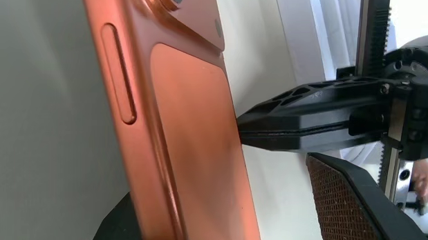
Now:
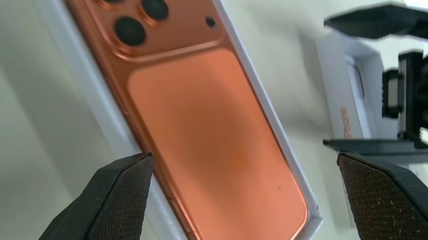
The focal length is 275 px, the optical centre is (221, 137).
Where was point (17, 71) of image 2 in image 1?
out of view
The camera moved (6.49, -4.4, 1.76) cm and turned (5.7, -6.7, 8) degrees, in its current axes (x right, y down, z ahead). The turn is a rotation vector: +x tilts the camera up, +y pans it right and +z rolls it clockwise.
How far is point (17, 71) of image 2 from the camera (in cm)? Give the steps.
In image 1: out of view, so can't triangulate
Depth ~ 10.6 cm
